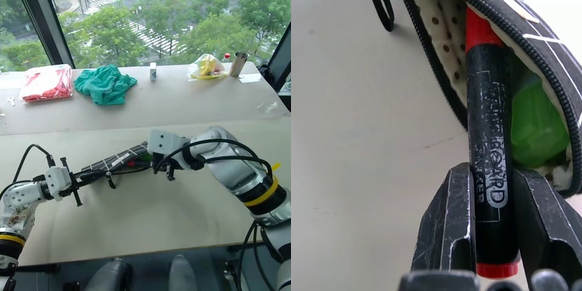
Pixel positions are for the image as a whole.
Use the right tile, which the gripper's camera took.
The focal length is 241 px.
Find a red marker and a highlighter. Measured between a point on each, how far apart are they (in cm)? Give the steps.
Red marker: at (489, 146), depth ≈ 9.1 cm
Highlighter: at (538, 125), depth ≈ 10.5 cm
Gap across the image ≈ 2.5 cm
Depth gap = 10.5 − 9.1 = 1.4 cm
Distance = √(gap across the image² + depth gap²) = √(2.5² + 1.4²) = 2.9 cm
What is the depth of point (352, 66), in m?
0.158
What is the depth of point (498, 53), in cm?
9.8
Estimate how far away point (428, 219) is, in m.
0.063
